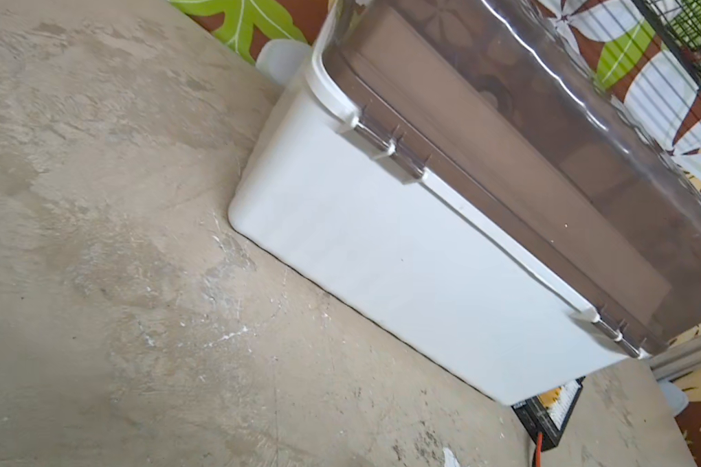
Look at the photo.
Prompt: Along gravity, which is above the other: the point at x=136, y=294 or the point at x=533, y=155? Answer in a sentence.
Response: The point at x=533, y=155 is higher.

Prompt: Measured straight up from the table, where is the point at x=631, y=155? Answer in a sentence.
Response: Its height is 0.213 m.

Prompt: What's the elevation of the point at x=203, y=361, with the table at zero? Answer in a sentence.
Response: It's 0.000 m up.

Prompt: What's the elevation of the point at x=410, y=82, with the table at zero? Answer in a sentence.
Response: It's 0.163 m up.

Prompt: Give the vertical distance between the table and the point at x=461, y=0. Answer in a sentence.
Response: It's 0.206 m up.

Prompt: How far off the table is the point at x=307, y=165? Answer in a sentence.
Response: It's 0.089 m up.

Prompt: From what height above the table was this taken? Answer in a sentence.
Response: The camera is at 0.236 m.

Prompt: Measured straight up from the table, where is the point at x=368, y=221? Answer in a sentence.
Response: It's 0.083 m up.

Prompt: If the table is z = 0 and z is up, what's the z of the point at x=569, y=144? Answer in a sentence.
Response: It's 0.195 m up.

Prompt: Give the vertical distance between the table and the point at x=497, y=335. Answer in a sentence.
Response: Its height is 0.069 m.

